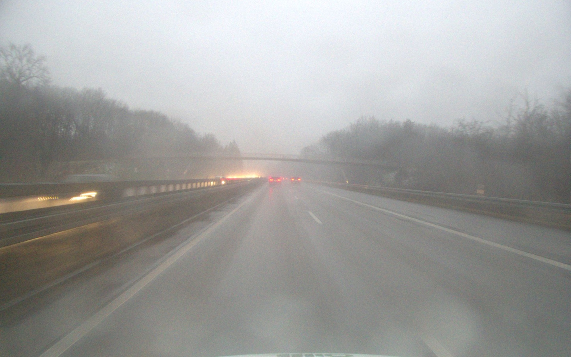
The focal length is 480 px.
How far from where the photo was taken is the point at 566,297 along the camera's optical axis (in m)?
6.30

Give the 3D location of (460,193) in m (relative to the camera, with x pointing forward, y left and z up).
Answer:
(23.45, -8.33, -0.84)

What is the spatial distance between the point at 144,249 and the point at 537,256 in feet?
26.5

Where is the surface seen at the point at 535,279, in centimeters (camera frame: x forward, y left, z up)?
(750, -384, -154)

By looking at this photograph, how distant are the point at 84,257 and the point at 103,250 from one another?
0.59m

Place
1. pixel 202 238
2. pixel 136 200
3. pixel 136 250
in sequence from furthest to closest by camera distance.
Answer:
1. pixel 136 200
2. pixel 202 238
3. pixel 136 250

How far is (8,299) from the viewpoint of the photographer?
532cm

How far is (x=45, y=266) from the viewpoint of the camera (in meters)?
6.89

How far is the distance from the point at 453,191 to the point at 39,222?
1986cm

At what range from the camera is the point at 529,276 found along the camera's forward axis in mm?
7613

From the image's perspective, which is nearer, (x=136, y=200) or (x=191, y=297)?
(x=191, y=297)

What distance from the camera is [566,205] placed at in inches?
635

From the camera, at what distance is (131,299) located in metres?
6.03

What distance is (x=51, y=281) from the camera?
635 centimetres

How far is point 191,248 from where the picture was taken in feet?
34.3

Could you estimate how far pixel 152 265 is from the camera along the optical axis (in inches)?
317

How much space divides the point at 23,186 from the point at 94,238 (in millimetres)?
2949

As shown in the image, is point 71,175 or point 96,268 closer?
point 96,268

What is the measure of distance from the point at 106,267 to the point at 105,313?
249 centimetres

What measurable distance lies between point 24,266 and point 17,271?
0.27 m

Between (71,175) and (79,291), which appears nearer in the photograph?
(79,291)

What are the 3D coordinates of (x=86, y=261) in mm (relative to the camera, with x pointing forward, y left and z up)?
(7558, 3205, -1290)

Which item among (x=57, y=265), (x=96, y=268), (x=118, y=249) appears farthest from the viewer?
(x=118, y=249)
